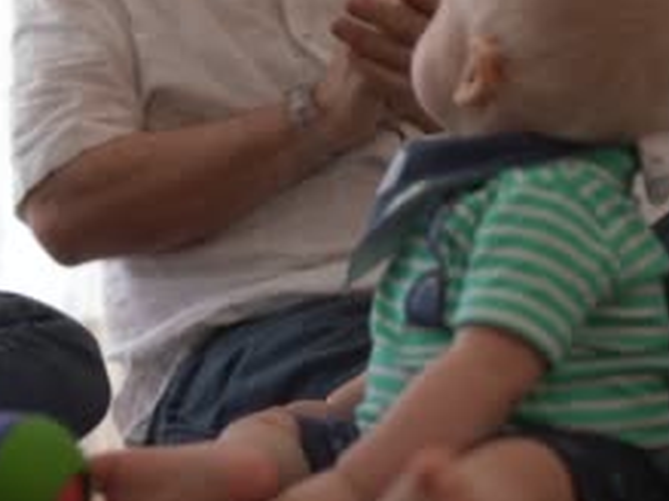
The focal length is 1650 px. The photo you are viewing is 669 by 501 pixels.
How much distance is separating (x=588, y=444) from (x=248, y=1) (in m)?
0.70

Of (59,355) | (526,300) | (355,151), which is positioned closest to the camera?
(526,300)

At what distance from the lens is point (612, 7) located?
3.25 feet

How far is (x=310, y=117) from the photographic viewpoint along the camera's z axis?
140 centimetres

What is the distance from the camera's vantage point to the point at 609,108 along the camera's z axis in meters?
1.01

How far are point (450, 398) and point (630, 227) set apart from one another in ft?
0.55

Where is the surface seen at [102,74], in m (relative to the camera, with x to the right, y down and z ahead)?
(-0.21, -0.16, 1.49)

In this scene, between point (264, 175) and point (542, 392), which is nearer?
point (542, 392)

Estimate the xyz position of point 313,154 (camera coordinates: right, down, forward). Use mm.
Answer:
(-19, -83, 1430)

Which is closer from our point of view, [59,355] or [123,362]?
[59,355]

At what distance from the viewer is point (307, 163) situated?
4.71 feet

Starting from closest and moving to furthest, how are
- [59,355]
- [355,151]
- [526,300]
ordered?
[526,300]
[59,355]
[355,151]

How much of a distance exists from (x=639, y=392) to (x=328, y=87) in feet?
1.56

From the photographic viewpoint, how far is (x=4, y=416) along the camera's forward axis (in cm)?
94

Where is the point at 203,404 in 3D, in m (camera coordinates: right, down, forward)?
(-0.11, 0.13, 1.42)

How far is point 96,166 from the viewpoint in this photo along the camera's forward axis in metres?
1.42

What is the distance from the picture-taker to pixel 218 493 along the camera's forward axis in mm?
990

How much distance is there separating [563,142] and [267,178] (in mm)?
426

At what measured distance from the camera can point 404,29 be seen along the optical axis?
1.29 meters

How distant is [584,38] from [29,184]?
2.11 feet

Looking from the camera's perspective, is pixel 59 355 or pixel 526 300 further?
pixel 59 355

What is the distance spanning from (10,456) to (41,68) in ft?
2.17

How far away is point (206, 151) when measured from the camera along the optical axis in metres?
1.40
